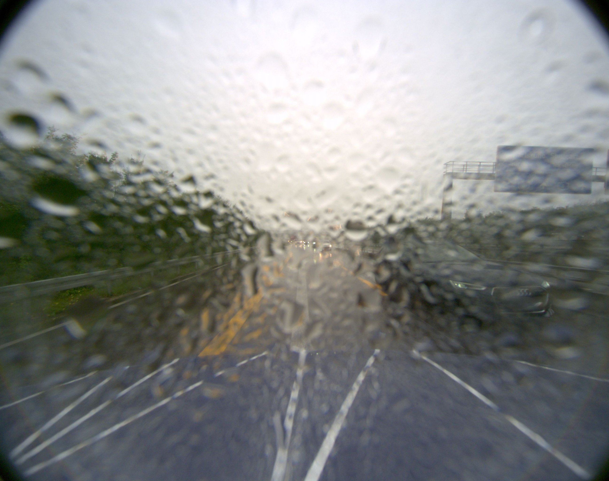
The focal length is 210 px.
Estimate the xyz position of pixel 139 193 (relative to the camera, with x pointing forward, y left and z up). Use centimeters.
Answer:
(1367, 1063, 316)

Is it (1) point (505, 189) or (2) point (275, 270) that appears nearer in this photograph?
(2) point (275, 270)

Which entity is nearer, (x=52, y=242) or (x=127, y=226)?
(x=52, y=242)

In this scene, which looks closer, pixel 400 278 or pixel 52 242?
pixel 400 278

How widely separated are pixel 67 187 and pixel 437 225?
70.7 metres

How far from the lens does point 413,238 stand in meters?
71.2

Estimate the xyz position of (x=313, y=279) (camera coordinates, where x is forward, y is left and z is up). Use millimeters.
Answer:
(8736, -326, -1511)

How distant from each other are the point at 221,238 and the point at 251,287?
22.7 metres

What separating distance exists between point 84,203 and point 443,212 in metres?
26.3

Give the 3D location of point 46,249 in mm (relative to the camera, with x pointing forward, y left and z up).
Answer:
(7928, 9610, -235)

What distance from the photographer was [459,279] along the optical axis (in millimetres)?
4330

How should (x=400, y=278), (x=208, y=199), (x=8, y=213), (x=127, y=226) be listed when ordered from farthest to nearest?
1. (x=208, y=199)
2. (x=127, y=226)
3. (x=8, y=213)
4. (x=400, y=278)

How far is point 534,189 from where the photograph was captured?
66.0 feet

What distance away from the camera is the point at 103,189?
34.1 feet

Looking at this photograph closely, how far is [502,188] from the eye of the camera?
787 inches

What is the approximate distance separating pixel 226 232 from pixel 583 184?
38.9 metres

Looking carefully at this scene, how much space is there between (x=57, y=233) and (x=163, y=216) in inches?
276

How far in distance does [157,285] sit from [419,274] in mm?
8698

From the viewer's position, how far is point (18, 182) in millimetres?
7781

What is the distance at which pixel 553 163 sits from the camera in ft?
65.2

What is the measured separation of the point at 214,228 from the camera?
26.3 m

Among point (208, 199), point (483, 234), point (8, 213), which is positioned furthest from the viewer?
point (483, 234)

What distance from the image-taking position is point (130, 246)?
11.7 m
